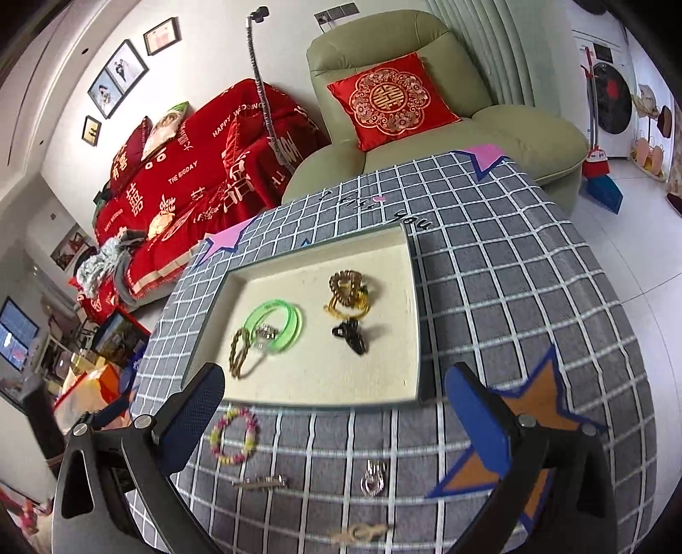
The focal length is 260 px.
the surface at (157, 290) compared to the surface at (229, 234), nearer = surface at (229, 234)
distance from camera to the surface at (156, 316) (cm) = 165
the surface at (373, 383) compared to the surface at (440, 278), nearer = surface at (373, 383)
